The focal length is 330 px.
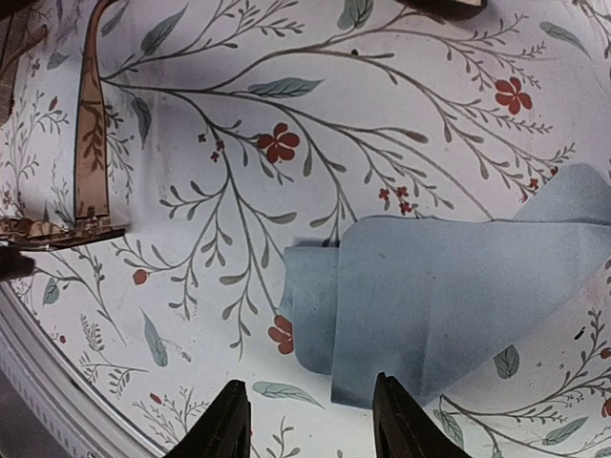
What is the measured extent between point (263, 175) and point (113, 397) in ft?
0.551

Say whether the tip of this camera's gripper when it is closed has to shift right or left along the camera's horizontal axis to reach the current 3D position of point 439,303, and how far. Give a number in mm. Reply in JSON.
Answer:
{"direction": "right", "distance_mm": 42}

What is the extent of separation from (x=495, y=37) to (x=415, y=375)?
0.126 m

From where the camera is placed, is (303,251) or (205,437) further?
(303,251)

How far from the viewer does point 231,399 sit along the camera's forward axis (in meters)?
0.080

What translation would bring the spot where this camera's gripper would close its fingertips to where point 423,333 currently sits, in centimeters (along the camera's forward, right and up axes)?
(0.8, 3.8, 1.6)

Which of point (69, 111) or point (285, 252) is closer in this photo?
point (285, 252)

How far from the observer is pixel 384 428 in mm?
84

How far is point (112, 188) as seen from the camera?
0.142 m

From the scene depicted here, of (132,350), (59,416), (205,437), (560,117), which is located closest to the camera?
(205,437)

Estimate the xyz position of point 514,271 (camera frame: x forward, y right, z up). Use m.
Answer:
(0.092, 0.068, -0.015)

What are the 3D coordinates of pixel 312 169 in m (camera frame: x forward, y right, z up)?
(0.114, 0.002, 0.020)

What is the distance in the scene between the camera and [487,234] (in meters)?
0.097

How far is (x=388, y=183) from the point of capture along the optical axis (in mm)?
108

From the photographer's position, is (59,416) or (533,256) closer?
(533,256)

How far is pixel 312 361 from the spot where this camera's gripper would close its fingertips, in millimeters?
26

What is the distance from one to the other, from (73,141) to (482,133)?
202 mm

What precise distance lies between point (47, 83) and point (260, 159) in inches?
7.01

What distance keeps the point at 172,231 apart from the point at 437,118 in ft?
0.376

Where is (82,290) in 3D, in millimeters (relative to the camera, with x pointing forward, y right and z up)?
(156, -130, -37)

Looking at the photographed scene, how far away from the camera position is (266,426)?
5.11 inches

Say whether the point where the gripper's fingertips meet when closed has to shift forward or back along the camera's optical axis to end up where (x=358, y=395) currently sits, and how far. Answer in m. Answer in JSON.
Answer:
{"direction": "forward", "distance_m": 0.020}

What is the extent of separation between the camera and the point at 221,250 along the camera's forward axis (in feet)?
0.417

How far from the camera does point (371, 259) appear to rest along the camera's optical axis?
0.106 m

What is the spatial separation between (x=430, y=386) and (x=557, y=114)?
10.9 centimetres

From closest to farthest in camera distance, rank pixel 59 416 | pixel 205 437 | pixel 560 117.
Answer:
pixel 205 437, pixel 560 117, pixel 59 416

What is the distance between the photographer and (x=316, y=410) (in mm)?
122
